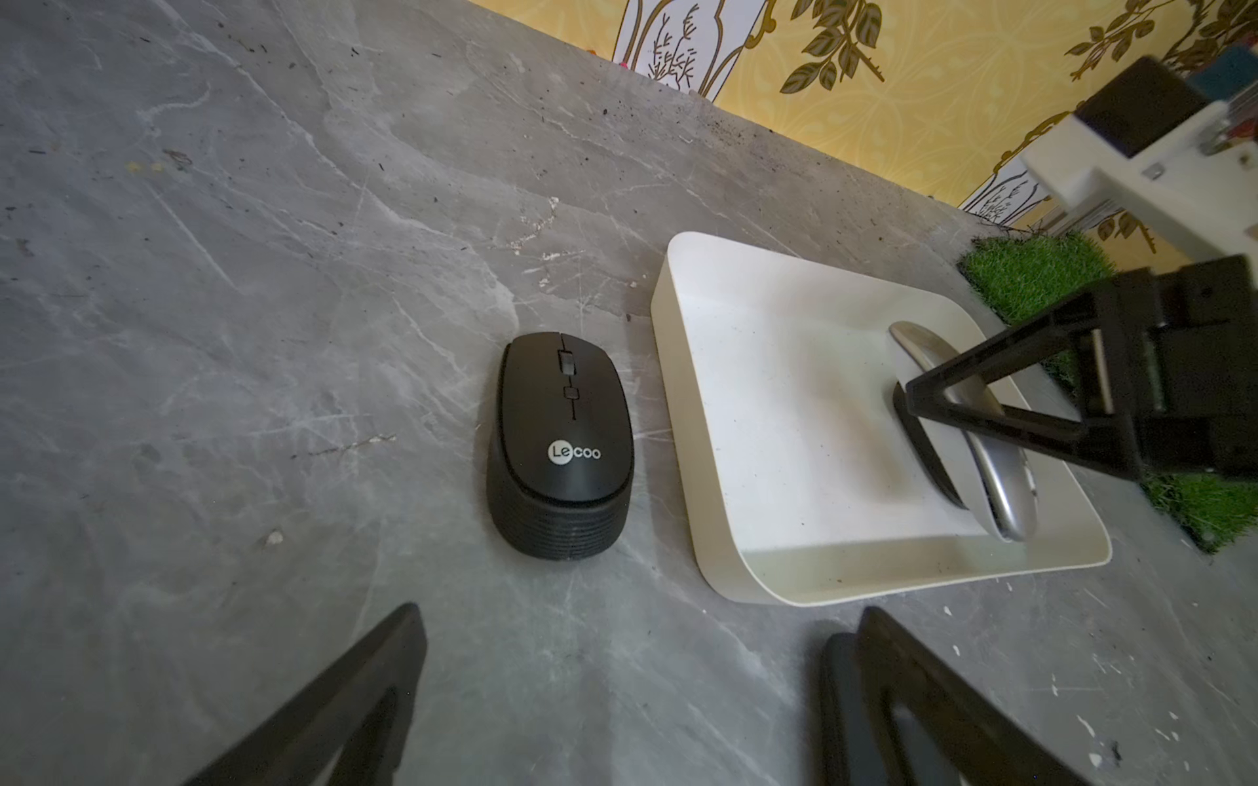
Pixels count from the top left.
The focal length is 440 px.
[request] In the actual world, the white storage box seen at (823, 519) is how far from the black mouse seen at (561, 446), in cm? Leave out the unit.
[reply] 15.7
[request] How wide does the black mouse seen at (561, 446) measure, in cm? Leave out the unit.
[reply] 5.7
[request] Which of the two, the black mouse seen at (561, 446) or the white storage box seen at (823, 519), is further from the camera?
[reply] white storage box
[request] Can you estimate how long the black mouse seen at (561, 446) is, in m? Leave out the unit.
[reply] 0.095
